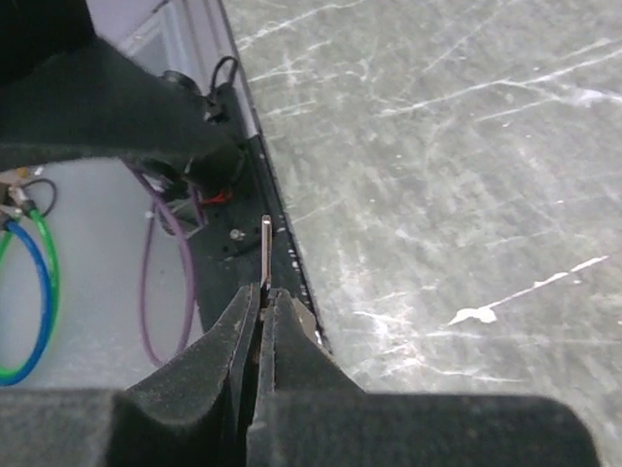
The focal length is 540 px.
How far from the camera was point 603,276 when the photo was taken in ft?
1.209

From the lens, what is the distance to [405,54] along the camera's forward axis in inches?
19.54

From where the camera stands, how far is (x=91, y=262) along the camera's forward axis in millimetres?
647

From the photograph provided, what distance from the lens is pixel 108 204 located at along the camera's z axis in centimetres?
65.9

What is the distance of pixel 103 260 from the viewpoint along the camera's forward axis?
0.636 m

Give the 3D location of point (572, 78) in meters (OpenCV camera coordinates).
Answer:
(0.197, -0.117, 0.414)

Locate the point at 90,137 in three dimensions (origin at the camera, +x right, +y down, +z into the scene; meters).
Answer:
(-0.074, -0.032, 0.175)

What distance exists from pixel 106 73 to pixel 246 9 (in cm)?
48.4

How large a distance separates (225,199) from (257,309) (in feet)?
1.440

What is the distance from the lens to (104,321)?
60.7 centimetres

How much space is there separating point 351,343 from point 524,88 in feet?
0.805

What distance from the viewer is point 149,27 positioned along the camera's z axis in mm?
718

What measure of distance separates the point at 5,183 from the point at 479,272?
70.1 centimetres

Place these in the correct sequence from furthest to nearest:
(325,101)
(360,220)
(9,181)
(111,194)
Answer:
(9,181) > (111,194) > (325,101) > (360,220)

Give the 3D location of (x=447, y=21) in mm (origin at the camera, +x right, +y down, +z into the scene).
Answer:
(120, -188, 482)

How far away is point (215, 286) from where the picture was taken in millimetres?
534

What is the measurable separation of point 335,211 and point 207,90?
0.806 feet

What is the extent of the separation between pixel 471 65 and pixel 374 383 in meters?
0.275

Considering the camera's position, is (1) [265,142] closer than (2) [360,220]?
No

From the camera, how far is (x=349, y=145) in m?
0.501

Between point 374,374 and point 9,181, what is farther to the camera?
point 9,181

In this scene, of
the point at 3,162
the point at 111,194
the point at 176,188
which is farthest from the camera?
the point at 111,194

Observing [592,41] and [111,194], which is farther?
[111,194]
